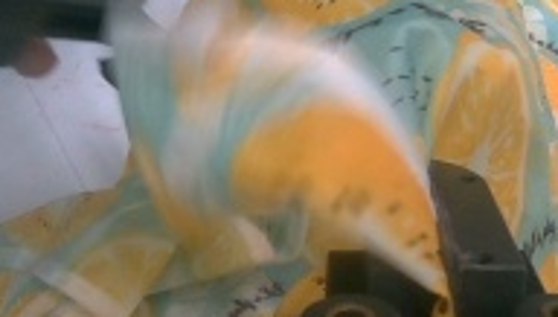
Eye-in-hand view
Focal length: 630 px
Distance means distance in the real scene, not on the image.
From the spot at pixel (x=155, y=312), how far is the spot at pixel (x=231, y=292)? About 1.1 inches.
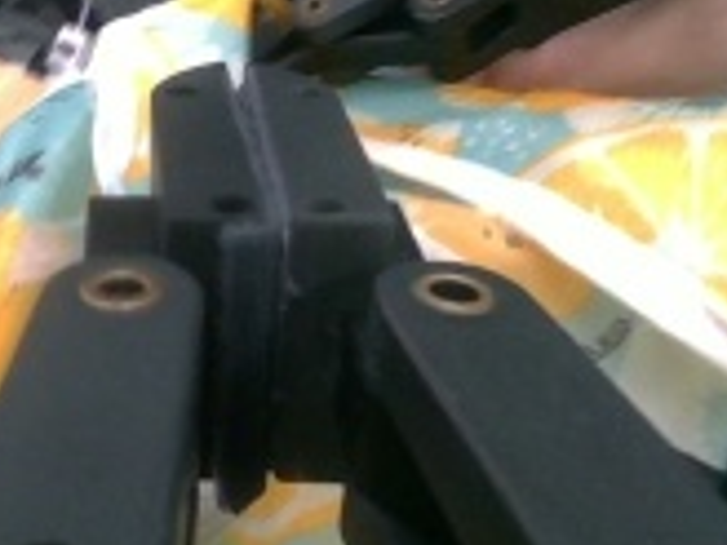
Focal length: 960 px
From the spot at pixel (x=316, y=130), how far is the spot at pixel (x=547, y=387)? About 1.9 inches.
